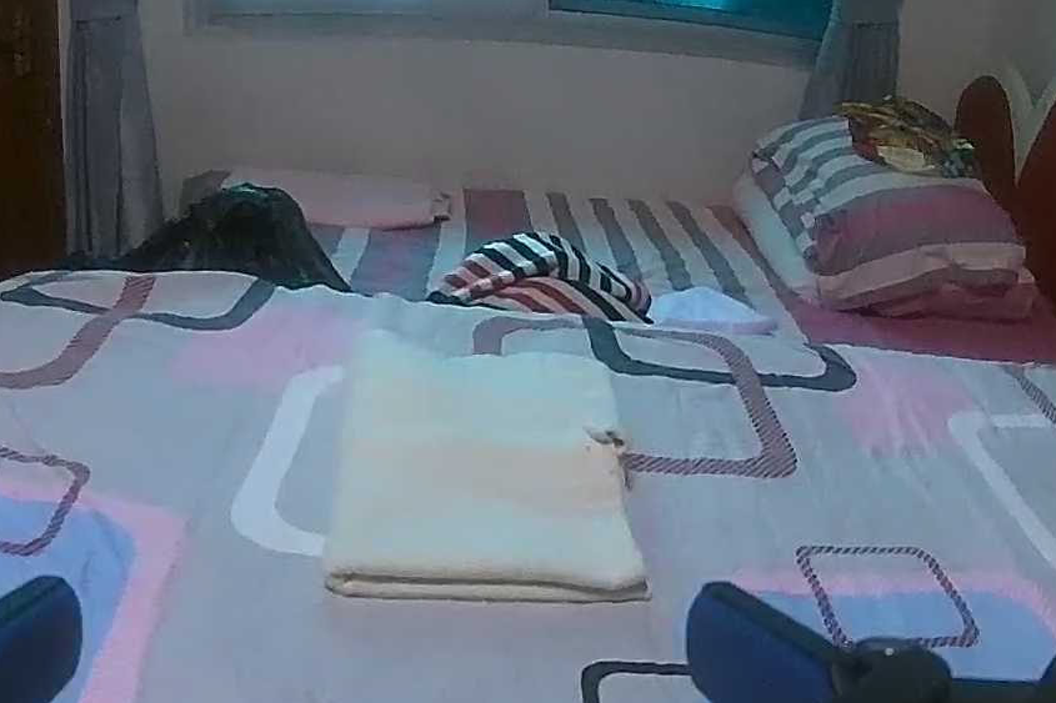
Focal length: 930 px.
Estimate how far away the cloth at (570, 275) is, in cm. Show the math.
Actual size ≈ 26.9 cm
Opposite edges: (460, 264), (639, 282)
Apparent size = √((639 - 460)² + (282 - 264)²) = 180 px
Depth = focal length · actual size / apparent size = 930 · 26.9 / 180 = 139.0 cm
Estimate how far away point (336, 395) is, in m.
0.702
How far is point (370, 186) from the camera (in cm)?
209.8
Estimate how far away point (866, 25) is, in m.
2.007
